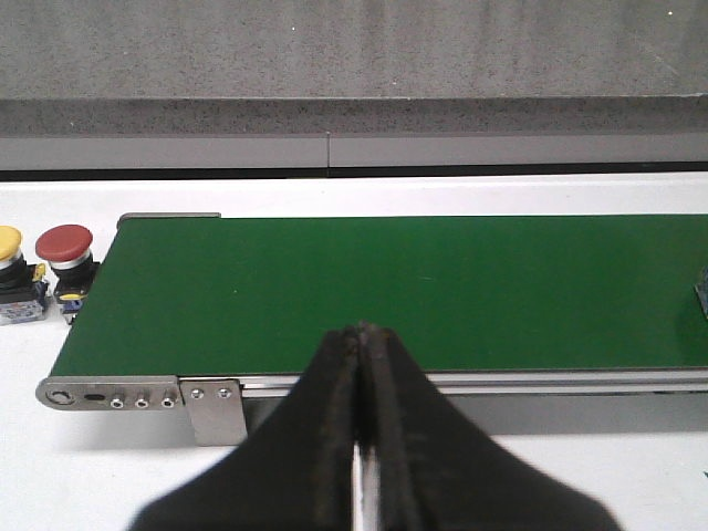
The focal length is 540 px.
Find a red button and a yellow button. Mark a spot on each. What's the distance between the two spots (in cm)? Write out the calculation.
Red button: at (64, 242), depth ≈ 39.5 cm
Yellow button: at (11, 237), depth ≈ 40.0 cm
Difference across the image ≈ 4.2 cm
Depth difference = 40.0 - 39.5 = 0.5 cm
Total distance = √(difference across the image² + depth difference²) = √(4.2² + 0.5²) = 4.2 cm
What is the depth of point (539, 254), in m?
0.401
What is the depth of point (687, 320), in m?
0.355
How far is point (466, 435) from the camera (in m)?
0.072
